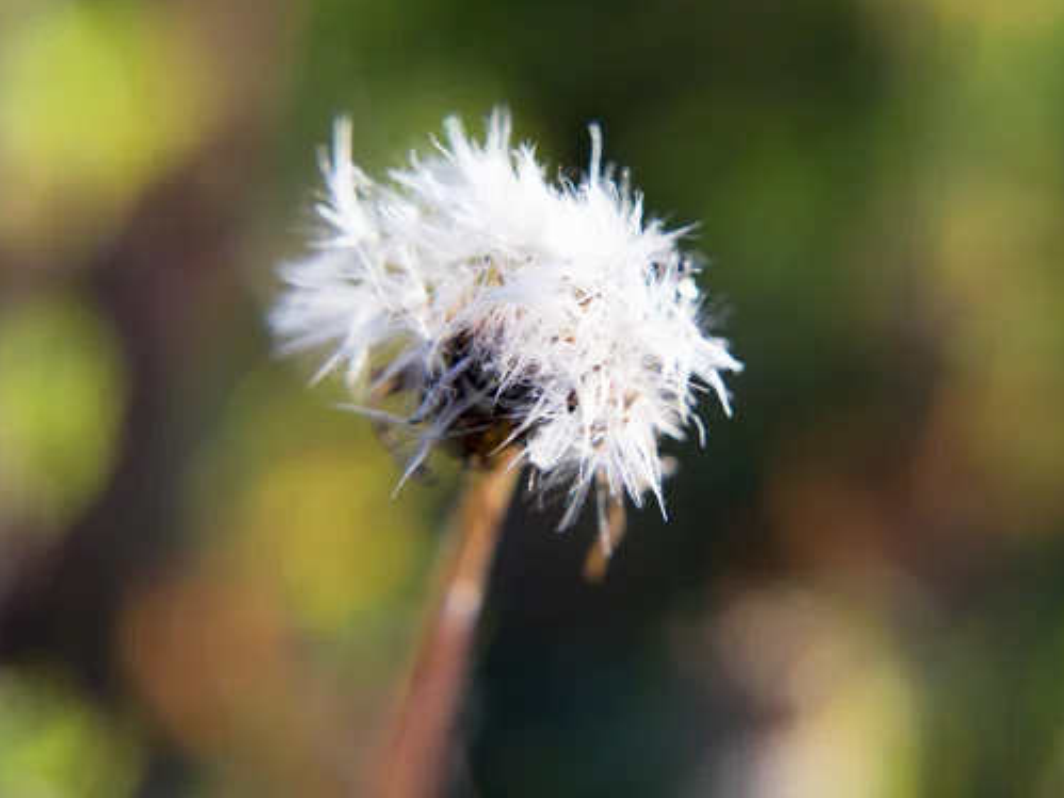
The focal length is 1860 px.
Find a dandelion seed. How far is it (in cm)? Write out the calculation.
Position in the image: (506, 312)
Opposite edges: (318, 214), (728, 410)
Span in the image = sqrt((728 - 318)**2 + (410 - 214)**2) = 454 px
True span ~ 1.7 cm
Distance = focal length * true span / span in the image = 1860 * 1.7 / 454 = 7.0 cm
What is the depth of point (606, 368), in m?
0.069
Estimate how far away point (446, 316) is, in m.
0.071
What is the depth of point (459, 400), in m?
0.069
